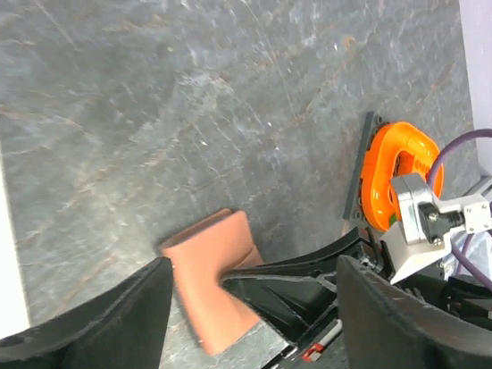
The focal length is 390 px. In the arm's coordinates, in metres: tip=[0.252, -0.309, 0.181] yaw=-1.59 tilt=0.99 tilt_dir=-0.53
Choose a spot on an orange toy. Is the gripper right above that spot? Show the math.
Orange toy: pixel (403, 152)
Going straight down, the gripper lands at: (120, 230)
Offset right in the picture ≈ 0.316 m
Offset up in the picture ≈ 0.070 m
Picture right, in the arm's axes = (cos(yaw), sin(yaw)) = (cos(-1.59), sin(-1.59)) = (-0.019, -1.000)
Picture up, in the arm's axes = (-sin(yaw), cos(yaw)) = (1.000, -0.019)
Move = offset right × picture right + offset up × picture up = 0.316 × (-0.019, -1.000) + 0.070 × (1.000, -0.019) = (0.064, -0.317) m
New position = tip + move = (0.252, -0.309) + (0.064, -0.317) = (0.316, -0.626) m
Distance to move = √(0.064² + (-0.317)²) = 0.323 m
Lined up (within 0.02 m)? 0.323 ≥ 0.02, so no
